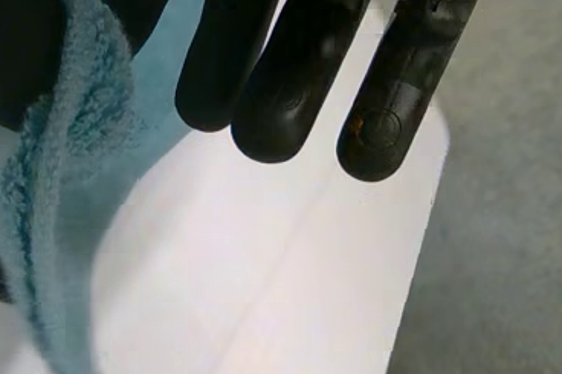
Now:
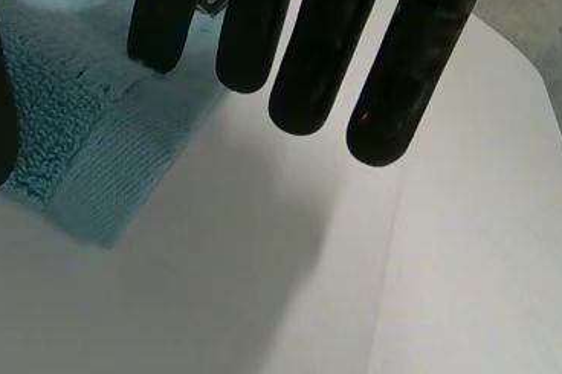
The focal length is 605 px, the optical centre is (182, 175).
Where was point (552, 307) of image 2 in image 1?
[350, 324]
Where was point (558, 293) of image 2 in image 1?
[358, 316]
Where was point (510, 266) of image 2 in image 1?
[336, 296]
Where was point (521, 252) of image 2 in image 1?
[348, 288]
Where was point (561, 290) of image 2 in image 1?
[362, 315]
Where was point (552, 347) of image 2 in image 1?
[337, 345]
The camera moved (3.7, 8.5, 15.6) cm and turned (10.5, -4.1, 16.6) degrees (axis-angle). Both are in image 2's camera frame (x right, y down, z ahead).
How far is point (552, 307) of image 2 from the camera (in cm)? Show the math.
Same point in image 1: (350, 324)
Lens distortion: small
With the camera's turn undone = (350, 324) rotated by (-10.5, 4.1, -16.6) degrees = (464, 385)
Parallax in x = 464 - 552 = -88 px
Pixels from centre = 464 - 182 = 282 px
Depth = (focal length · move right - pixels from centre · move ahead) / parallax = (605 · 3.7 - 282 · 15.6) / (-88) = (2238.5 - 4399.2) / (-88) = -2160.7 / (-88) = 24.6 cm
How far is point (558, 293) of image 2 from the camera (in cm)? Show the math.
Same point in image 1: (358, 316)
Lens distortion: small
With the camera's turn undone = (358, 316) rotated by (-10.5, 4.1, -16.6) degrees = (470, 374)
Parallax in x = 470 - 558 = -88 px
Pixels from centre = 470 - 182 = 288 px
Depth = (focal length · move right - pixels from centre · move ahead) / parallax = (605 · 3.7 - 288 · 15.6) / (-88) = (2238.5 - 4492.8) / (-88) = -2254.3 / (-88) = 25.6 cm
